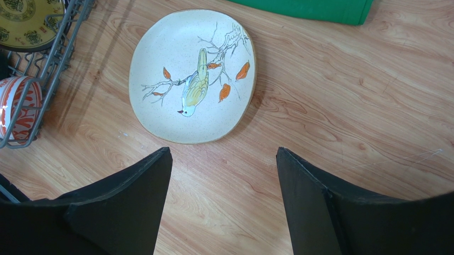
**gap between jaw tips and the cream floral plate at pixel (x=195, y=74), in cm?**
Estimated at 22.1 centimeters.

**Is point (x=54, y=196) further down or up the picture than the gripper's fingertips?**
Point (x=54, y=196) is further down in the picture.

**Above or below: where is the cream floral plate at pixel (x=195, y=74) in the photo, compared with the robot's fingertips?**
The cream floral plate at pixel (x=195, y=74) appears above the robot's fingertips in the photo.

